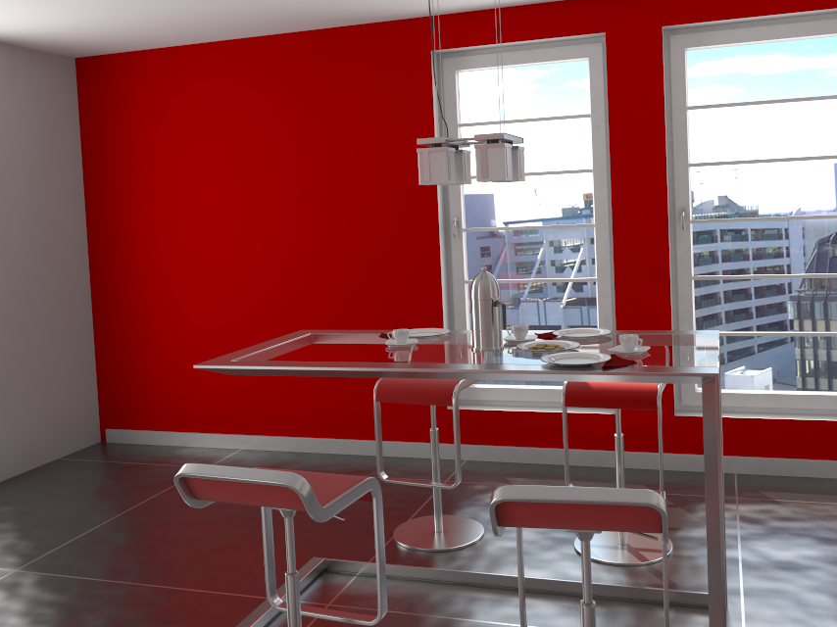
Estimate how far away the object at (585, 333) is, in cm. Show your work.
Edges: (553, 333), (610, 333)
True span ≈ 20.9 cm
Span in the image = 610 - 553 = 57 px
Focal length ≈ 870 px
Distance = focal length * true span / span in the image = 870 * 20.9 / 57 = 319.0 cm
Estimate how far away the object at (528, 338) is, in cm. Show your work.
Edges: (503, 339), (537, 337)
True span ≈ 12.6 cm
Span in the image = sqrt((537 - 503)^2 + (339 - 337)^2) = 34 px
Distance = focal length * true span / span in the image = 870 * 12.6 / 34 = 322.4 cm
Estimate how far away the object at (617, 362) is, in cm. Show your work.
Edges: (602, 367), (637, 361)
True span ≈ 10.5 cm
Span in the image = sqrt((637 - 602)^2 + (367 - 361)^2) = 36 px
Distance = focal length * true span / span in the image = 870 * 10.5 / 36 = 253.8 cm
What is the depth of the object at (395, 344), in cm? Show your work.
Edges: (385, 343), (417, 342)
True span ≈ 11.8 cm
Span in the image = sqrt((417 - 385)^2 + (343 - 342)^2) = 32 px
Distance = focal length * true span / span in the image = 870 * 11.8 / 32 = 320.8 cm
